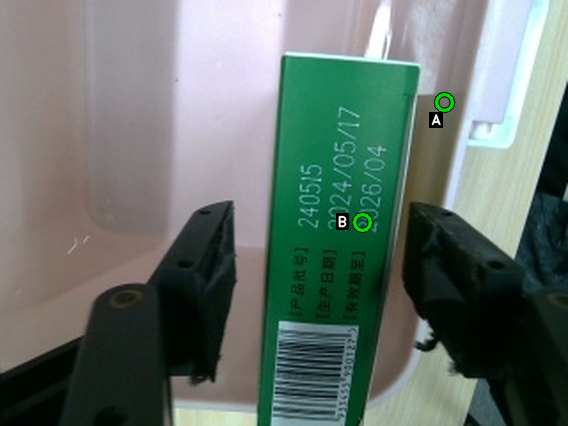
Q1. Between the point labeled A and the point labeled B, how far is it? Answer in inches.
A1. 1.8 in

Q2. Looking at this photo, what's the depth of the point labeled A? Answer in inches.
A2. 4.1 in

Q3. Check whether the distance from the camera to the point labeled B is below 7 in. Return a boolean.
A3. true

